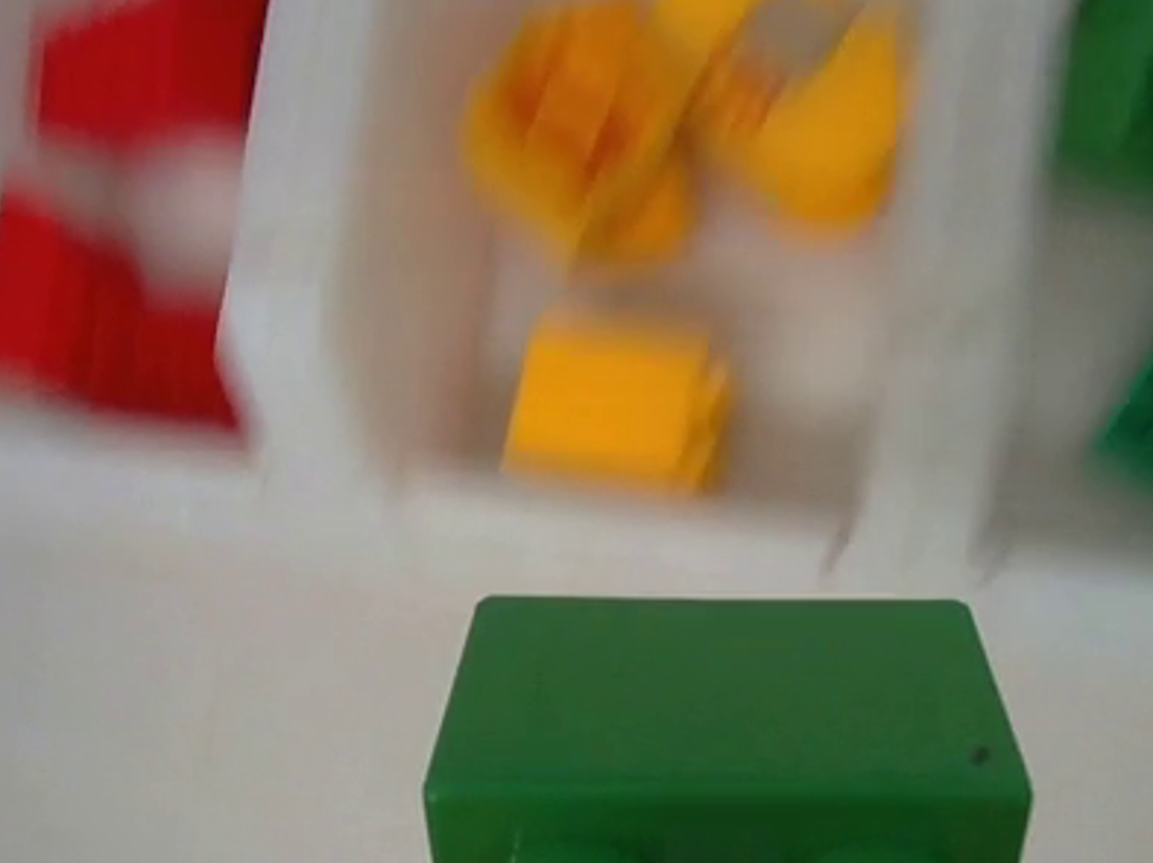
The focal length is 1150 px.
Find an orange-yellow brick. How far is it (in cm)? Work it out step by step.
Location: (621, 402)
Opposite edges: (521, 386), (726, 417)
Size in the image = sqrt((726 - 521)^2 + (417 - 386)^2) = 207 px
Physical size: about 4.4 cm
Distance from the camera = focal length * physical size / size in the image = 1150 * 4.4 / 207 = 24.4 cm
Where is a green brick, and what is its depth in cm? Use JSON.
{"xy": [730, 823], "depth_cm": 6.5}
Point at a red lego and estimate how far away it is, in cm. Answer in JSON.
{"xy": [144, 65], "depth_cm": 25.7}
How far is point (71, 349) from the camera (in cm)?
27.1
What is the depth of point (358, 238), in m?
0.22
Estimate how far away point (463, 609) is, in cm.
28.2
